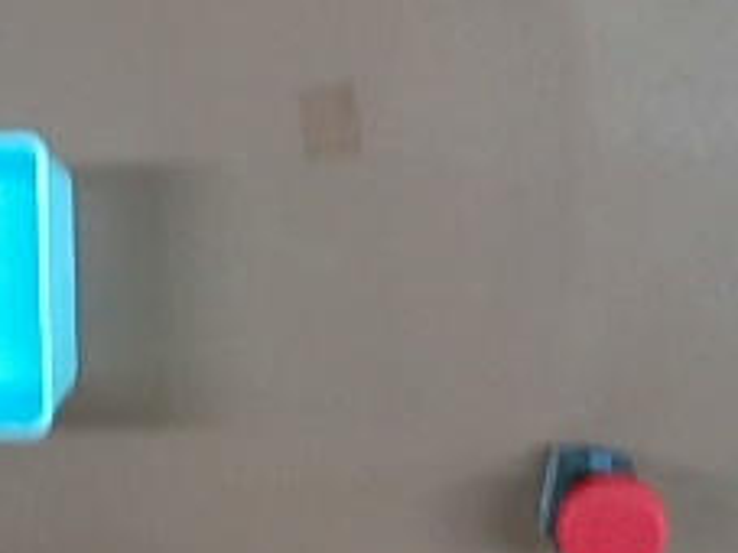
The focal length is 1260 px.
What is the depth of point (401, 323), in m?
0.519
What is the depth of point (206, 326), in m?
0.526
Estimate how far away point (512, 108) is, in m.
0.509
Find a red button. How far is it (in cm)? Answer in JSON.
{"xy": [612, 518], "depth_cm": 44.3}
